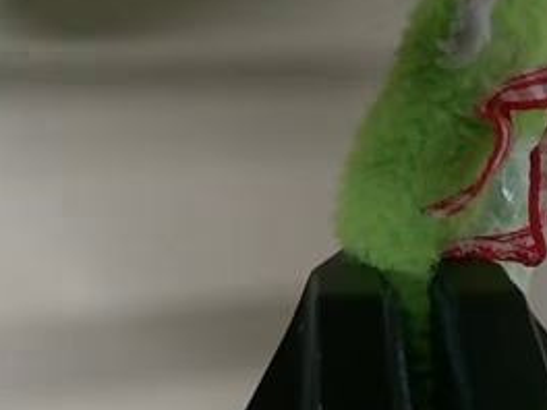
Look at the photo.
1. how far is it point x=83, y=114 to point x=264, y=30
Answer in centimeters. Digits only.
3.3
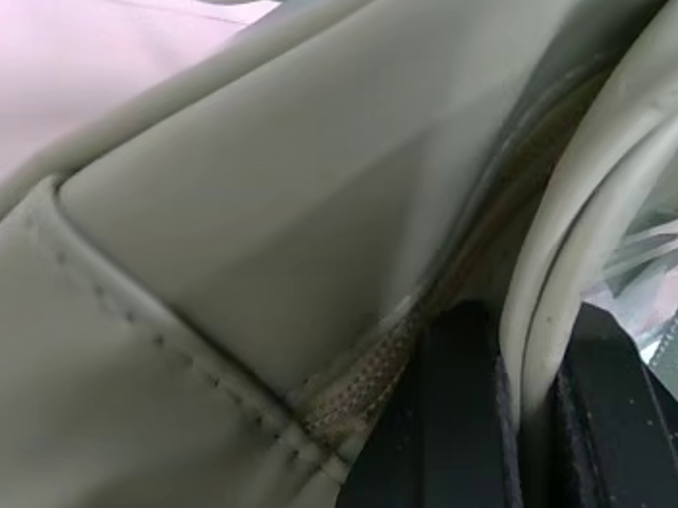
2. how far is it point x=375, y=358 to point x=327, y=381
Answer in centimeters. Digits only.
0.6
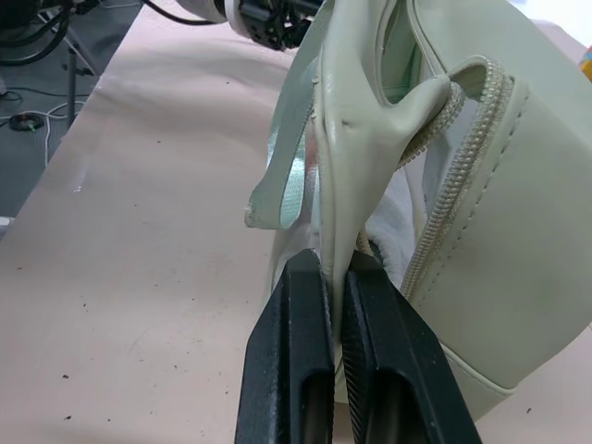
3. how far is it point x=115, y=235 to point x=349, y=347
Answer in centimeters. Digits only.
20.3
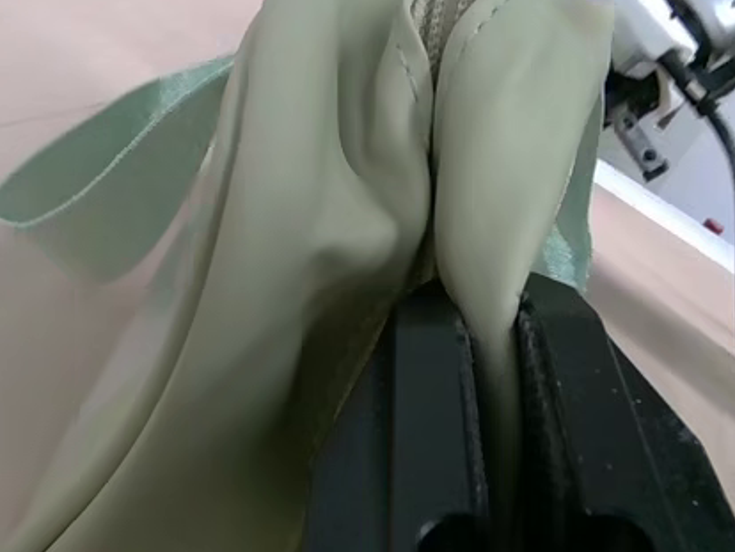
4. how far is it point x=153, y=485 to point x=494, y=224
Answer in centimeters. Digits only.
4.7
